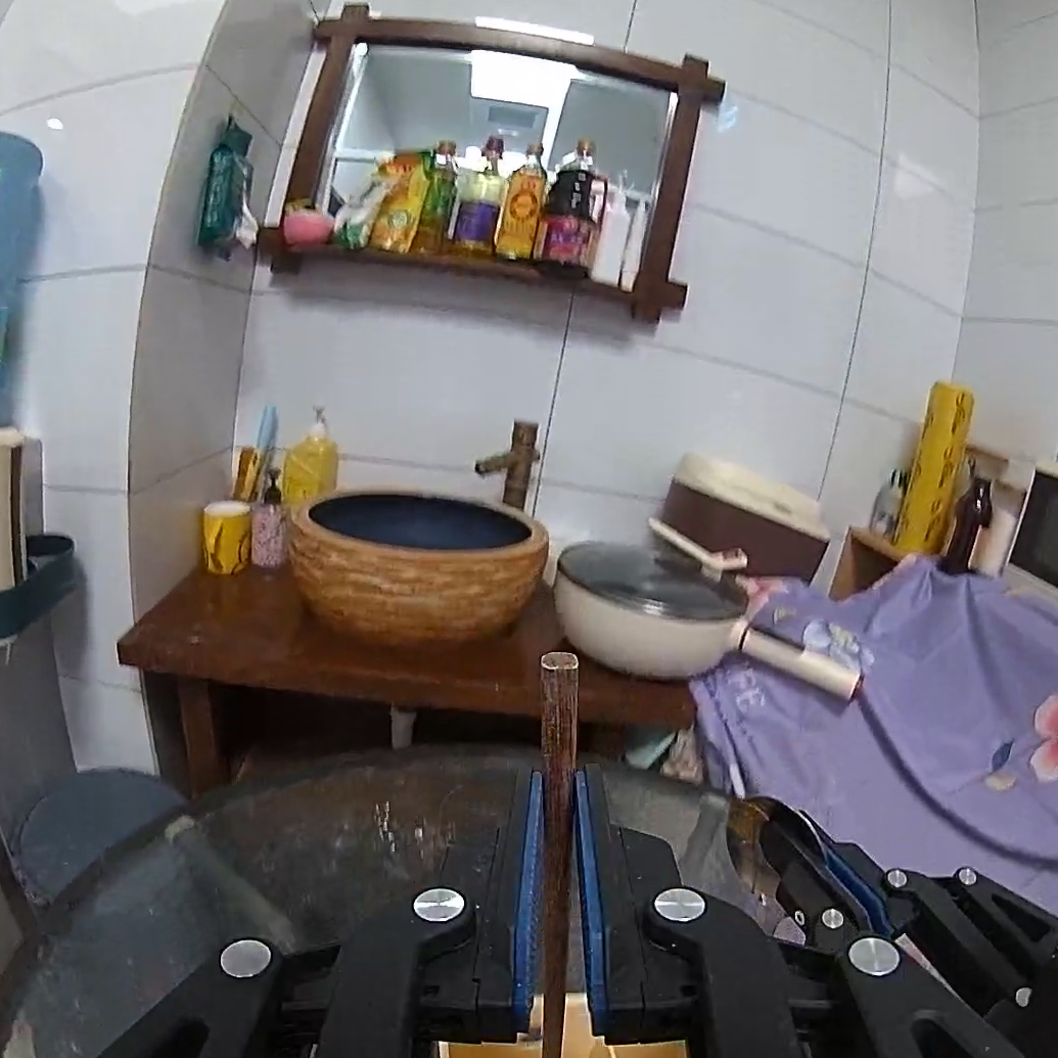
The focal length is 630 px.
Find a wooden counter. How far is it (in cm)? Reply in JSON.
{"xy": [257, 640], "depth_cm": 77.0}
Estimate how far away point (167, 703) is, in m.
0.840
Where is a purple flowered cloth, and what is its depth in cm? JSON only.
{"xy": [1023, 753], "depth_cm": 70.1}
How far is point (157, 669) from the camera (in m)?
0.705
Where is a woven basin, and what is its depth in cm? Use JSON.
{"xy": [420, 573], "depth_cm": 74.6}
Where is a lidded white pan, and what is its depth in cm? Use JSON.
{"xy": [645, 609], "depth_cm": 79.2}
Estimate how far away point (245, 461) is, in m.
0.999
